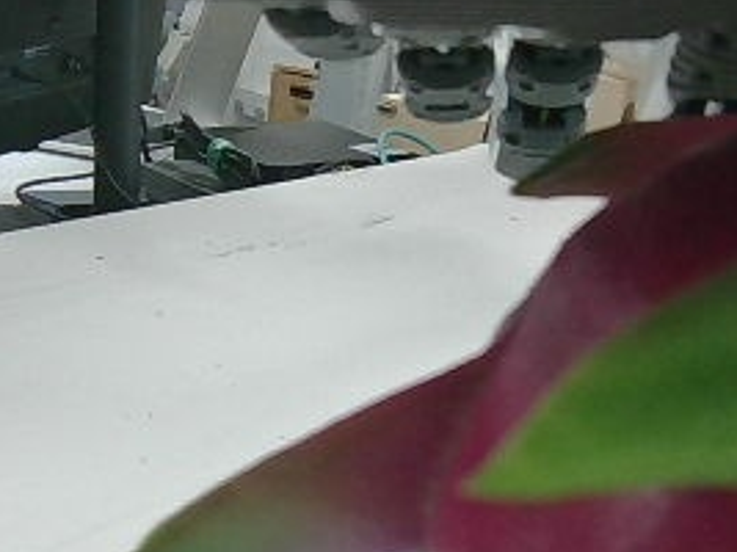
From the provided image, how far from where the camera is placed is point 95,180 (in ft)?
3.404

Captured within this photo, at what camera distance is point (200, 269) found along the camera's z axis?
2.830ft

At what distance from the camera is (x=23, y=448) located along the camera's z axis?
0.600 m

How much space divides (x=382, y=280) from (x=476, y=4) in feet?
2.576

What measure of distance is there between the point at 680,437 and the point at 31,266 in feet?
2.502

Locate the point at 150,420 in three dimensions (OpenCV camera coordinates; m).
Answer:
(-0.110, 0.073, 0.645)

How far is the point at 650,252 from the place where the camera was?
4.34 inches

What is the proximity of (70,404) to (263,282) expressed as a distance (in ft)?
0.742

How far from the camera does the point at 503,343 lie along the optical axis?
122 mm

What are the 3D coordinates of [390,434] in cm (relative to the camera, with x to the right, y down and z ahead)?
(0.2, 1.7, 13.3)

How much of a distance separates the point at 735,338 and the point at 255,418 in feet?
1.886

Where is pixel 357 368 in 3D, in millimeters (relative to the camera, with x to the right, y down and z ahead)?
(-6, 54, 745)

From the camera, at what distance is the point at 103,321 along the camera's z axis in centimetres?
75.4

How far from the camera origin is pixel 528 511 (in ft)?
0.358

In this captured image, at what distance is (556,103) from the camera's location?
0.565 feet

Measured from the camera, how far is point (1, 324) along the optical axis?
72.9 centimetres
